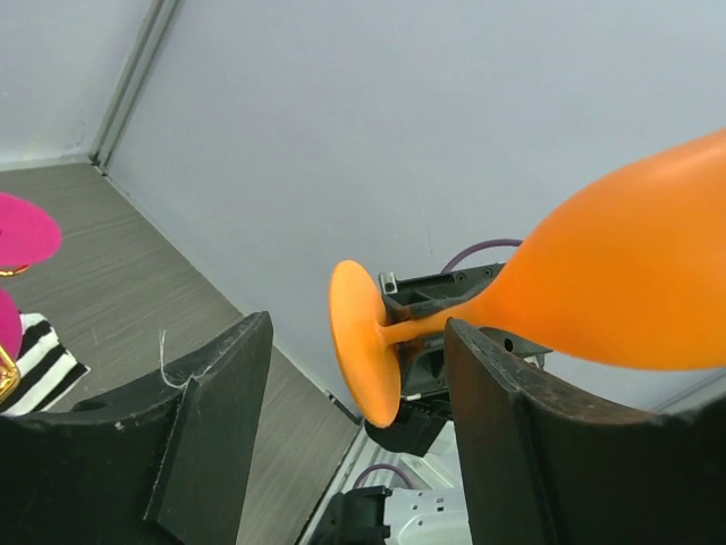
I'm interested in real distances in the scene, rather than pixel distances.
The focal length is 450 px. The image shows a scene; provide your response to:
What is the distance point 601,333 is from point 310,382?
69.4 cm

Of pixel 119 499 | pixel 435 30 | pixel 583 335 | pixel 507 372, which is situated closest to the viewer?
pixel 119 499

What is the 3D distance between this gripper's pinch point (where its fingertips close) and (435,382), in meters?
0.124

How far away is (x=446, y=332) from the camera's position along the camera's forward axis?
143 millimetres

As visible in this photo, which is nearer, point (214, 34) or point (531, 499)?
point (531, 499)

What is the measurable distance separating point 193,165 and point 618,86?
0.685 meters

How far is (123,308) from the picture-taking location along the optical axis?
65.8 cm

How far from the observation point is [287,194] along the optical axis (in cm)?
76.8

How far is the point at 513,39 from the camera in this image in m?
0.583

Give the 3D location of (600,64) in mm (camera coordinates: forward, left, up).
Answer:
(560, -303, 268)

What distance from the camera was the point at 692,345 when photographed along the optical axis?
139mm

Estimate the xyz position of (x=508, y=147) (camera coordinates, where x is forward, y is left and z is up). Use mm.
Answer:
(628, -206, 181)

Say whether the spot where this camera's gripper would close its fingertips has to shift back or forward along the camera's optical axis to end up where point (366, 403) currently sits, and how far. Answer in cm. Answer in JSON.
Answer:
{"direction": "forward", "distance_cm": 2.5}

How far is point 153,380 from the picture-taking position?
0.289ft

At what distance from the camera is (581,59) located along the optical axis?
566mm

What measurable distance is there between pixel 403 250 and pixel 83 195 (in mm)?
556

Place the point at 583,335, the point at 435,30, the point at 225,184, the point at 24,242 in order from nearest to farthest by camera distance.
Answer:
the point at 583,335 → the point at 24,242 → the point at 435,30 → the point at 225,184

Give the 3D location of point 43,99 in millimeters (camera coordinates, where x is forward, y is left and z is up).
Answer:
(685, 498, 273)

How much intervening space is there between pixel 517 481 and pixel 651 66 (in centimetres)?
64.1

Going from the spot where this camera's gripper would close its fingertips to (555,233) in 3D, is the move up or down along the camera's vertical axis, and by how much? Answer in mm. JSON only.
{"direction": "up", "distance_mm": 32}

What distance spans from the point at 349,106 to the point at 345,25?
0.112 metres

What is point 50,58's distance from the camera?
64.6cm

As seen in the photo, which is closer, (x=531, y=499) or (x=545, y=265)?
(x=531, y=499)

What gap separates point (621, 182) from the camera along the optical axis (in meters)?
0.147

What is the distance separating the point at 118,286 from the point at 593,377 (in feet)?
2.486

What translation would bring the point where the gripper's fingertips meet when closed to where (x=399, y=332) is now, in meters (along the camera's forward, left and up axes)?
(0.046, -0.018, -0.008)

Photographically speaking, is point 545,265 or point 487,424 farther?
point 545,265
